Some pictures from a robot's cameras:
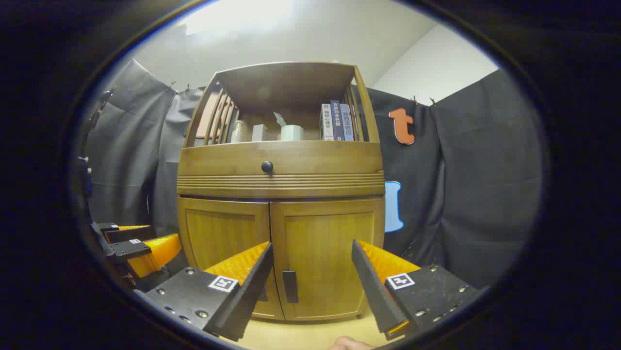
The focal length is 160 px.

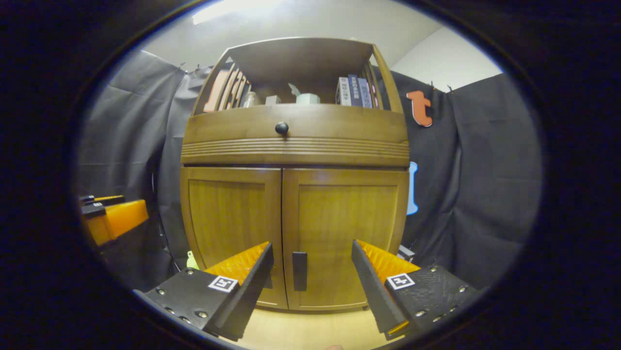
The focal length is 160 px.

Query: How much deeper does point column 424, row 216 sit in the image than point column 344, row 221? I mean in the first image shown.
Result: I'd say 43.8 centimeters.
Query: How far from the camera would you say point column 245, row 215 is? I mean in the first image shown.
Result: I'd estimate 30.5 centimeters.
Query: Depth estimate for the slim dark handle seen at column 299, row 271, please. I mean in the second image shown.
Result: The depth is 27.3 centimeters.
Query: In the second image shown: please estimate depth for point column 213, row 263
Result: The depth is 27.8 centimeters.
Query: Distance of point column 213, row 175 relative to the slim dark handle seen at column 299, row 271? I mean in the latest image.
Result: Somewhere around 28.5 centimeters.
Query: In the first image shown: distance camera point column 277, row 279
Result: Approximately 29.4 centimeters.
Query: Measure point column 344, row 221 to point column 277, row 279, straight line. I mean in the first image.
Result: Just about 22.7 centimeters.
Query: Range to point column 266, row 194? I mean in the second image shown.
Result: Point column 266, row 194 sits about 27.7 centimeters away.
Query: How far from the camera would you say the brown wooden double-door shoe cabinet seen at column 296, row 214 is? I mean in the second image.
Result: Around 27.9 centimeters.
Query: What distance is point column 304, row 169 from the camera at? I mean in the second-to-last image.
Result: 31.9 centimeters, roughly.
